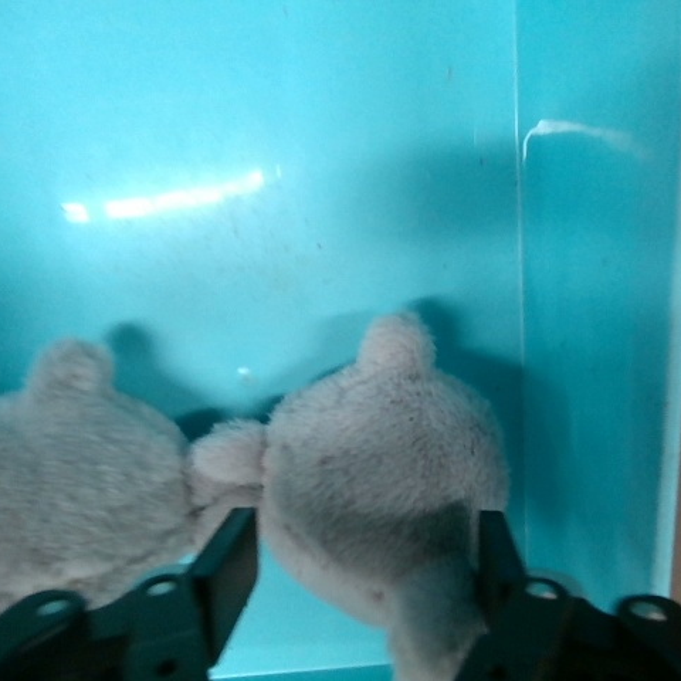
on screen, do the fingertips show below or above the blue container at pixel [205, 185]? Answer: The fingertips appear below the blue container at pixel [205, 185] in the 2D image.
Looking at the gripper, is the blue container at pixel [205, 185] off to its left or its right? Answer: My answer: left.
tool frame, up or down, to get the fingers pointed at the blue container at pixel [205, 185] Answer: You'd move up.
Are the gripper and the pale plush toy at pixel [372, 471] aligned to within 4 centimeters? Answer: yes
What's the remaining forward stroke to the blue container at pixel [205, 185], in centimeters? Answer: 4.3 centimeters or so.
